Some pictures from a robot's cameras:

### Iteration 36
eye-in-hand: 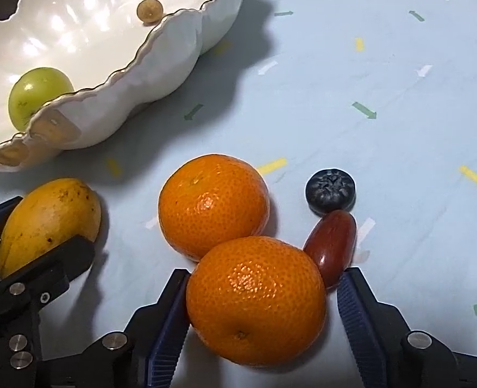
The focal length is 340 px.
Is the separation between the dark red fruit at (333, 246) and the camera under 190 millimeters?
Yes

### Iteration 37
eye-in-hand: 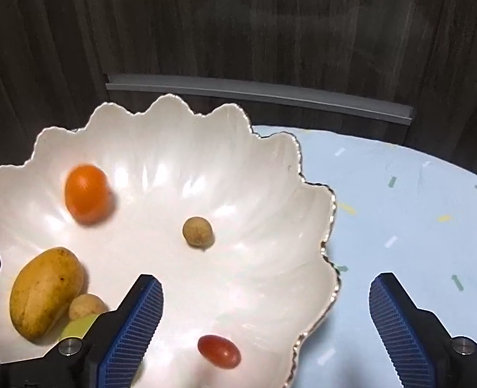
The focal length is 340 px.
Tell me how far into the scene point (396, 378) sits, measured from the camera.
182 millimeters
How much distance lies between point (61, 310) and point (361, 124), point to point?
508 millimeters
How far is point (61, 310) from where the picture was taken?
202 millimeters
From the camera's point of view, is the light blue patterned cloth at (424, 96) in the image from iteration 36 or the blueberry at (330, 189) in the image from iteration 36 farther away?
The light blue patterned cloth
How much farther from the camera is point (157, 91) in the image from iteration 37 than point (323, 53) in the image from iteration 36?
401 millimeters
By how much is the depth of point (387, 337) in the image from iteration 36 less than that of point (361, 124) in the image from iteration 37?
457 millimeters
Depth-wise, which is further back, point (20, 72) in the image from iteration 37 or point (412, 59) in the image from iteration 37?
Point (20, 72) in the image from iteration 37
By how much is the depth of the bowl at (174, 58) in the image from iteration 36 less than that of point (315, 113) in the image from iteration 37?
390 millimeters
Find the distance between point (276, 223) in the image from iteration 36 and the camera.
146 millimeters
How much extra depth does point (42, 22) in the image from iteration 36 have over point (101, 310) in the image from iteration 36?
132 millimeters
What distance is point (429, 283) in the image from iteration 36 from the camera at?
114 millimeters
